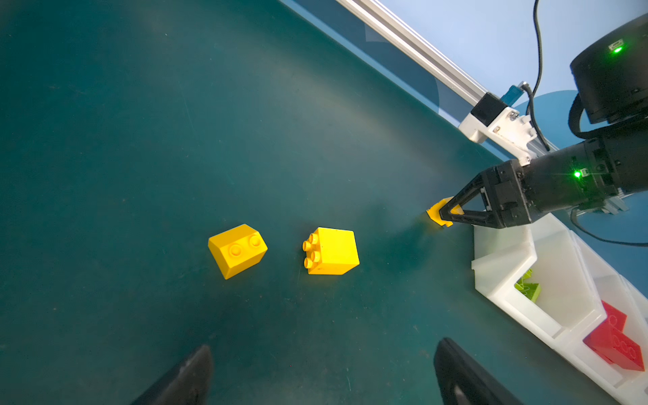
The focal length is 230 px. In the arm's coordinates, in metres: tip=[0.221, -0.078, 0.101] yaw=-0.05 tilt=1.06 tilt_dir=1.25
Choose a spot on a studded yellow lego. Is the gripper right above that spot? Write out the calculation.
Studded yellow lego: at (433, 213)
Spot straight below the gripper: (260, 359)
Gap right in the picture ≈ 0.232 m
Gap up in the picture ≈ 0.176 m
Picture right, in the arm's axes = (cos(yaw), sin(yaw)) = (cos(-0.05), sin(-0.05)) = (0.999, -0.050)
Picture up, in the arm's axes = (-sin(yaw), cos(yaw)) = (0.050, 0.999)
Move = gap right × picture right + gap up × picture up = 0.232 × (0.999, -0.050) + 0.176 × (0.050, 0.999) = (0.241, 0.164) m
New position = tip + move = (0.221, -0.078) + (0.241, 0.164) = (0.462, 0.086) m
Length of the move = √(0.241² + 0.164²) = 0.292 m
Lined up (within 0.02 m)? 0.292 ≥ 0.02, so no
